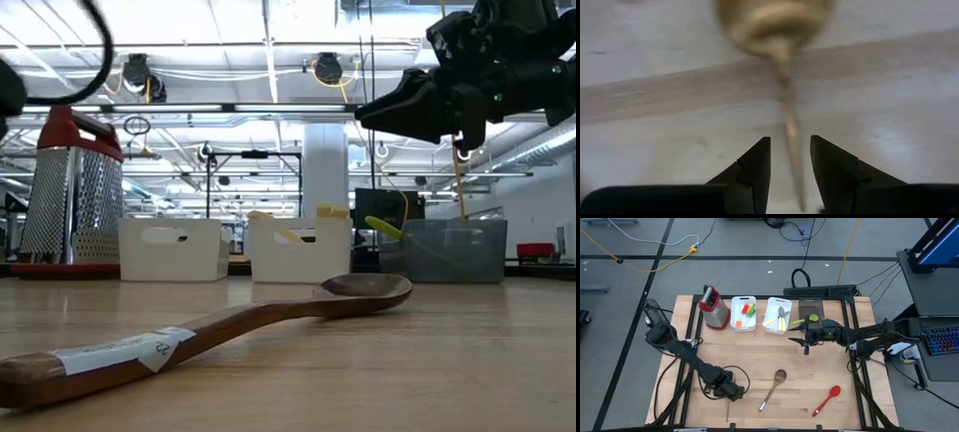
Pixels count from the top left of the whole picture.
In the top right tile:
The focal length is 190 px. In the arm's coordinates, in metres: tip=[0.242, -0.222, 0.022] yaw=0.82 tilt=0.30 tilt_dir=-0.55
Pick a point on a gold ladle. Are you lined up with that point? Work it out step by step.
Gold ladle: pixel (771, 27)
Where the gripper would land: (782, 105)
Offset right in the image: about -0.007 m
Offset up in the image: about 0.055 m
Image right, in the arm's axes = (cos(yaw), sin(yaw)) = (cos(0.82), sin(0.82)) = (0.682, 0.731)
Image up, in the arm's axes = (-sin(yaw), cos(yaw)) = (-0.731, 0.682)
Move = offset right * image right + offset up * image up = -0.007 * (0.682, 0.731) + 0.055 * (-0.731, 0.682) = (-0.045, 0.032) m
New position = tip + move = (0.242, -0.222) + (-0.045, 0.032) = (0.197, -0.190) m
Distance to move = sqrt((-0.045)^2 + 0.032^2) = 0.055 m
Lined up (within 0.02 m)? 0.055 >= 0.02, so no
